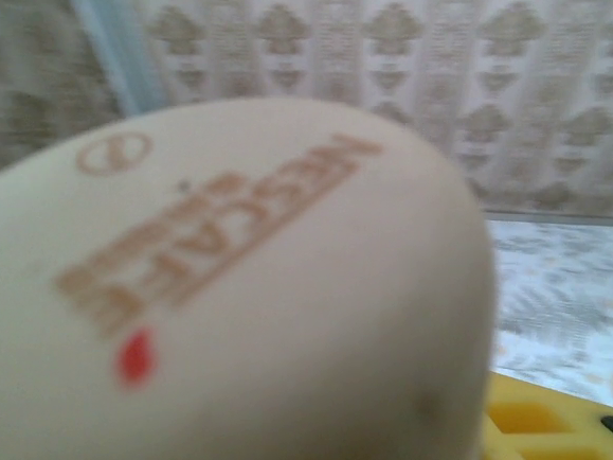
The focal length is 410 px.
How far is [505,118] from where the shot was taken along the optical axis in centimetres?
57.4

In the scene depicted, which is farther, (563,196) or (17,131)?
(563,196)

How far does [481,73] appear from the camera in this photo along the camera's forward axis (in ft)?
1.74

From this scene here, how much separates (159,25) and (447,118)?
1.366 feet

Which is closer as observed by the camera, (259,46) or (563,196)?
(259,46)

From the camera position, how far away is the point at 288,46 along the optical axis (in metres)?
0.54

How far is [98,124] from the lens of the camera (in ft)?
1.79

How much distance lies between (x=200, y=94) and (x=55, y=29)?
0.20m

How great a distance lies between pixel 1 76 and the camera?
402mm

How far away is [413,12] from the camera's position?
487 mm

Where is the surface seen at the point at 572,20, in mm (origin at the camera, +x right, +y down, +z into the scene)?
(311, -245, 467)

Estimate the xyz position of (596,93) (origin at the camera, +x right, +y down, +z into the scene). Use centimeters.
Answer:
(38.3, -18.0, 52.8)

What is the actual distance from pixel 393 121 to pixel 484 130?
13.4cm

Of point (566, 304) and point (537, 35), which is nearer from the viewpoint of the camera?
point (537, 35)

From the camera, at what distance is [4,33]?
1.320 feet

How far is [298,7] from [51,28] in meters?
0.28

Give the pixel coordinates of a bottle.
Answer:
(217, 288)

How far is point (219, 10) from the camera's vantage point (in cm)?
51.8
